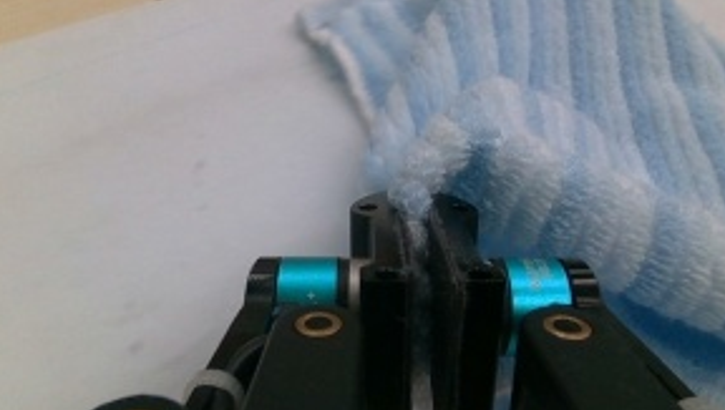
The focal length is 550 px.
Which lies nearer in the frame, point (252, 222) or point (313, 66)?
point (252, 222)

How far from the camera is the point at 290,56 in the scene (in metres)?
0.218

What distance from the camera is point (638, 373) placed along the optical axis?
0.063 metres

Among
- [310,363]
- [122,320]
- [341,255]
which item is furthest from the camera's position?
[341,255]

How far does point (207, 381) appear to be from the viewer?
0.227 ft

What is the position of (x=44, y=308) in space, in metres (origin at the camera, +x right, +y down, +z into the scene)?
(-0.083, 0.027, 0.140)

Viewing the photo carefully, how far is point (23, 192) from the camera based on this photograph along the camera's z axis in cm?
16.2

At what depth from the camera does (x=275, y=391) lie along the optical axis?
0.060 m

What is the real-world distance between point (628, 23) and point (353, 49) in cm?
10.4

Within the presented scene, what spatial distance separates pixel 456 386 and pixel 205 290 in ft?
0.291

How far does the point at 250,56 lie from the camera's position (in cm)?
21.5

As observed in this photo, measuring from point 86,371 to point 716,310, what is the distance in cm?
14.7

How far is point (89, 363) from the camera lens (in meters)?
0.133

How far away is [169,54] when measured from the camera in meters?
0.209

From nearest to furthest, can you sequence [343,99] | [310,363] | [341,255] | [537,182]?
[310,363], [537,182], [341,255], [343,99]

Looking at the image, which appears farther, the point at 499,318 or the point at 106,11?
the point at 106,11

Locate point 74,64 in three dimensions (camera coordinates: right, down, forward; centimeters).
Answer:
(-10.6, -5.2, 19.9)

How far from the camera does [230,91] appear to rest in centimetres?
20.0

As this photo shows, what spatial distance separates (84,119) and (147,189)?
0.129ft

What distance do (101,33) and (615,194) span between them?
0.193m

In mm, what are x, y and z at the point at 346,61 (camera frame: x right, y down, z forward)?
(-7, -57, 220)

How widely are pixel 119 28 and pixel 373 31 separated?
0.335 feet

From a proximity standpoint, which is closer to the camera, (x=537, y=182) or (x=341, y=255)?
(x=537, y=182)
